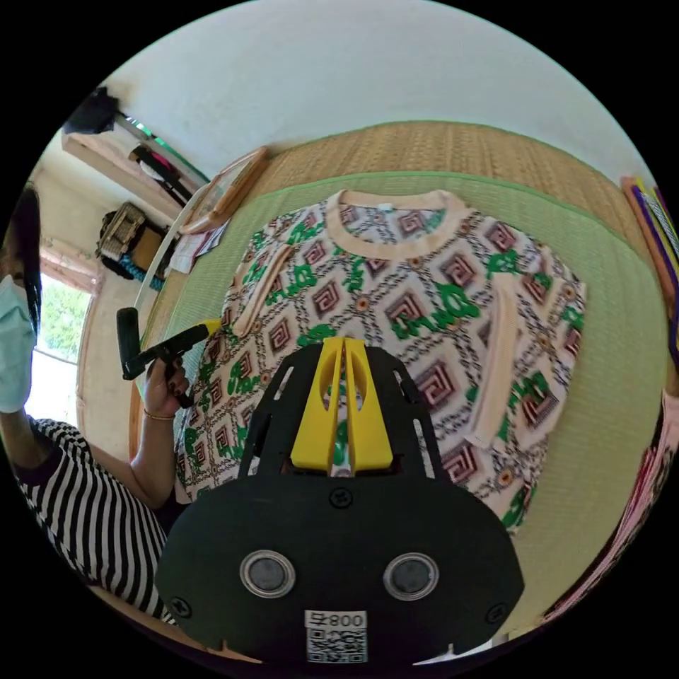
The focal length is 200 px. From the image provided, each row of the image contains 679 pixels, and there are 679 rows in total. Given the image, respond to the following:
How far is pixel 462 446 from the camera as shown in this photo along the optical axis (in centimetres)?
15.0

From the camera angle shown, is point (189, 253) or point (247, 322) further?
point (189, 253)

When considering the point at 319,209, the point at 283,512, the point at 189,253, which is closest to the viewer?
the point at 283,512

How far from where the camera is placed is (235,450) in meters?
0.255

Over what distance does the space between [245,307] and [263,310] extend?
0.043 m

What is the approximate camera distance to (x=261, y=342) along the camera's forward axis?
0.920ft

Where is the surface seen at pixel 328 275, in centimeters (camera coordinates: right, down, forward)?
(-1.8, -9.5, 25.8)

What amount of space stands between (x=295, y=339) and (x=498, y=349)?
234 mm

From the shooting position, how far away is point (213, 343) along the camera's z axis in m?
0.332

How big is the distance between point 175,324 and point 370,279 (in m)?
0.570

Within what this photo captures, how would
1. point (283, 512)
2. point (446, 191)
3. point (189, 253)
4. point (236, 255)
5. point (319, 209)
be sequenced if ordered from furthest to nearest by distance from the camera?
1. point (189, 253)
2. point (236, 255)
3. point (319, 209)
4. point (446, 191)
5. point (283, 512)

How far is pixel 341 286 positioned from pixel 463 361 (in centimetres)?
16.6

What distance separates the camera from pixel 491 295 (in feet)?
0.555

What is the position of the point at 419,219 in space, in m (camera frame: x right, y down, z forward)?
(0.102, -0.168, 0.221)

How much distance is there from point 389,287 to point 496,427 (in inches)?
7.27

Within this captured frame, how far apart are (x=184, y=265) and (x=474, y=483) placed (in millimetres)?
869

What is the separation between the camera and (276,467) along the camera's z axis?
0.184ft

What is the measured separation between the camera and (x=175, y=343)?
270 mm

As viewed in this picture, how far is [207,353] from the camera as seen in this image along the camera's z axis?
1.093 feet

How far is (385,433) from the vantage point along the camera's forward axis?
6.8 centimetres

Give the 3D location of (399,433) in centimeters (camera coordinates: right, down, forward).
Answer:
(2.1, 3.2, 6.7)

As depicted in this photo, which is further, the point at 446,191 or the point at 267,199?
the point at 267,199
